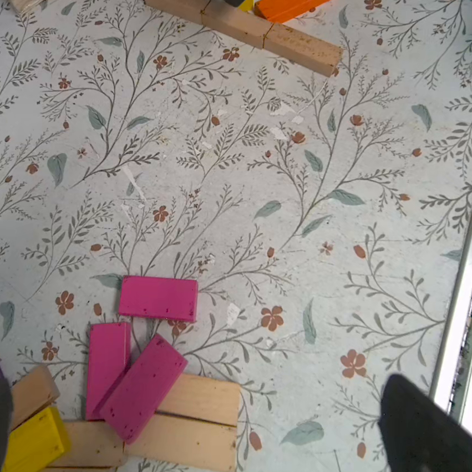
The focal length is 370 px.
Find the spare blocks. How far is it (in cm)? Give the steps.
Location: (160, 298)
Endpoints: (119, 294), (197, 301)
Size in pixels = √((197 − 119)² + (301 − 294)²) = 78 px
Physical size ≈ 6.1 cm
Distance = focal length × physical size / size in pixels = 370 × 6.1 / 78 = 28.9 cm
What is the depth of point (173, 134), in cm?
36.1
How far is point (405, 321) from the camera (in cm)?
27.6
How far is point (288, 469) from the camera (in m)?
0.248
